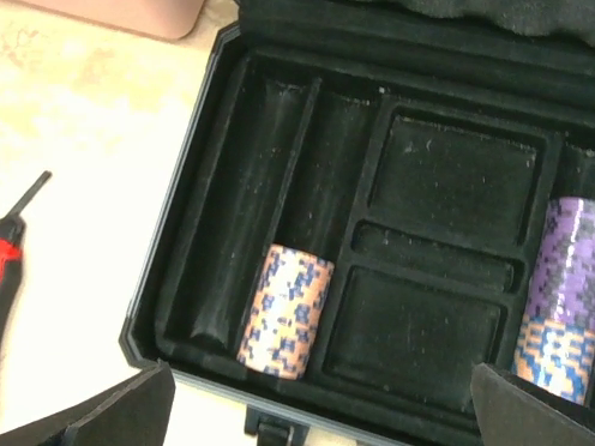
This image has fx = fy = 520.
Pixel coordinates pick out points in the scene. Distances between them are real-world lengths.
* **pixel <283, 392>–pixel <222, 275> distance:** 0.09 m
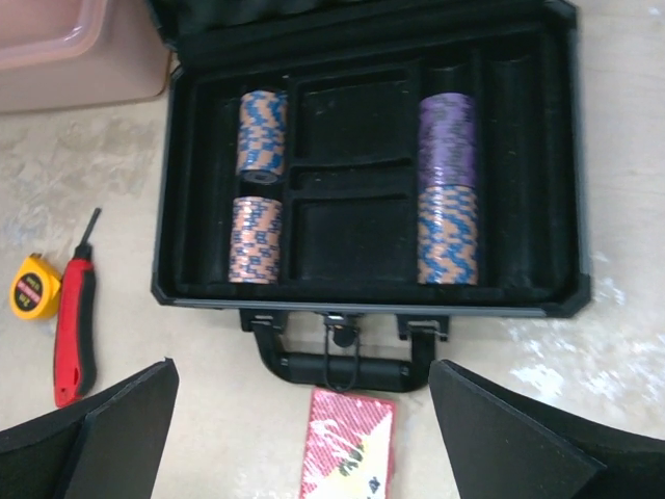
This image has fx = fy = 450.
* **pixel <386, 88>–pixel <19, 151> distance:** 0.43 m
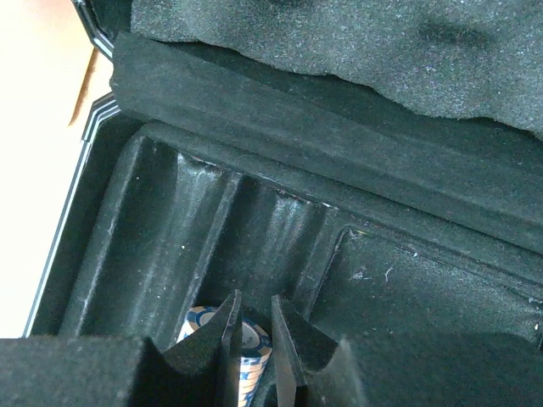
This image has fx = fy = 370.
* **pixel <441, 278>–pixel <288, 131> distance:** 0.09 m
